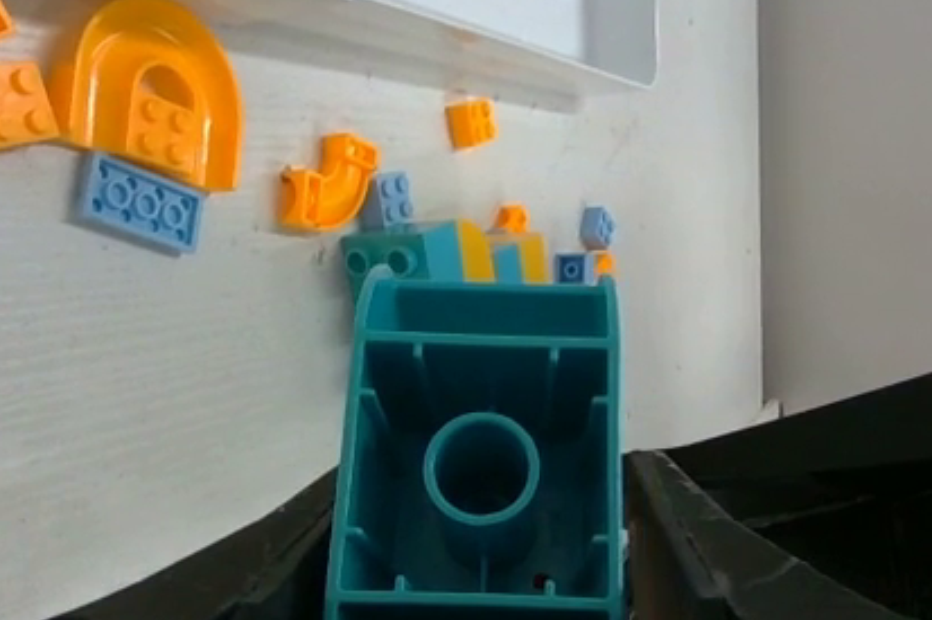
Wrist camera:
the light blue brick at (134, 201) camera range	8.2 inches
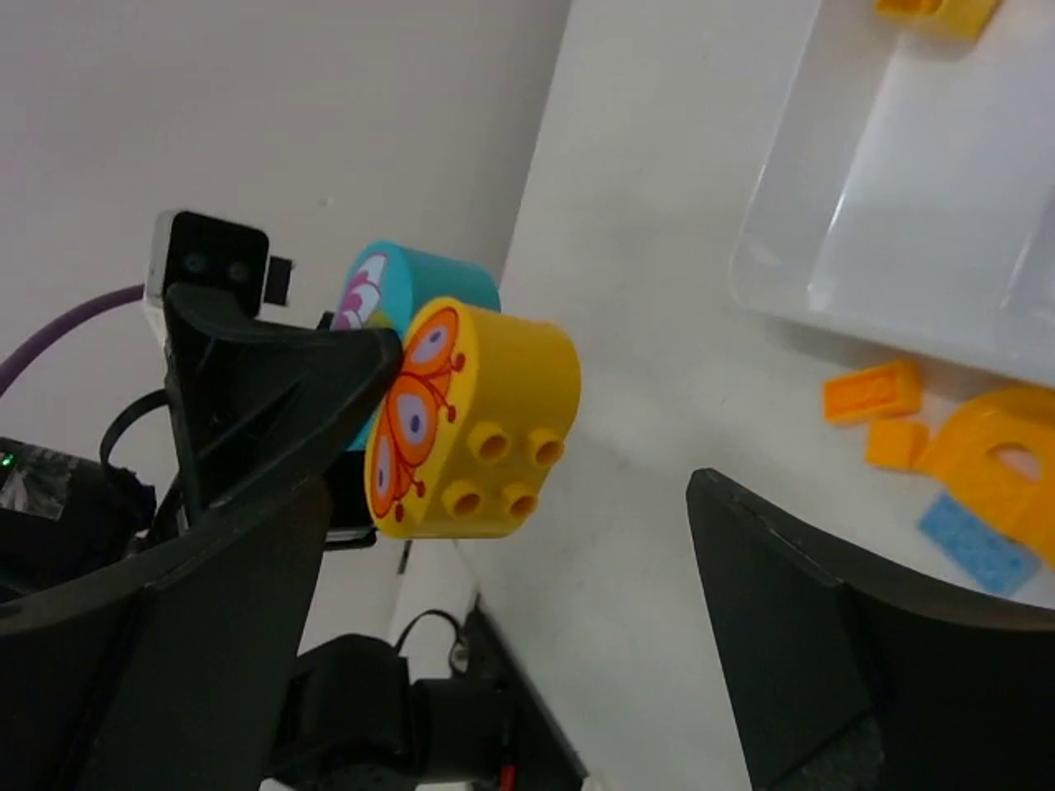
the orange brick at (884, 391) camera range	8.6 inches
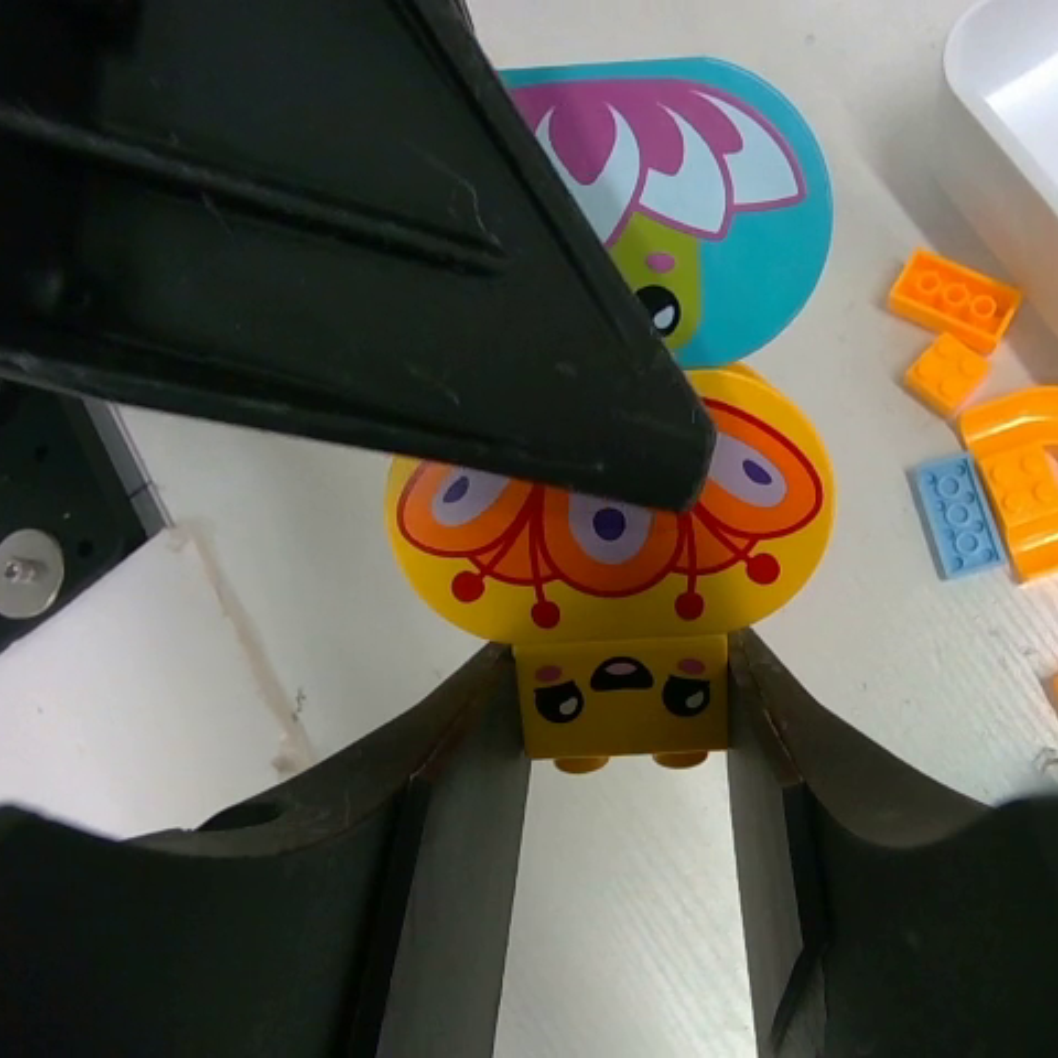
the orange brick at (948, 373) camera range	9.1 inches
